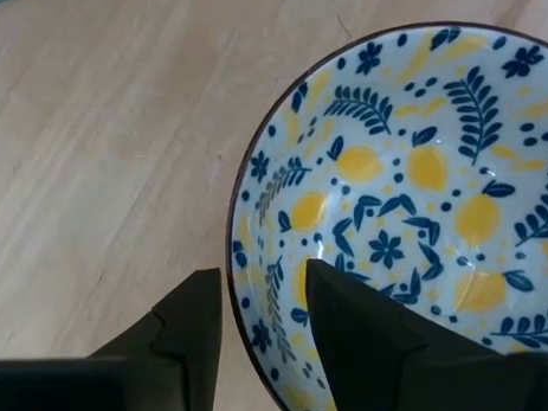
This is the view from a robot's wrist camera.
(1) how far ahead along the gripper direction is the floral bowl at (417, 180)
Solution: 0.04 meters
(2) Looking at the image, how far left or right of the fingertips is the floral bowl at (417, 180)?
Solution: 0.06 meters right
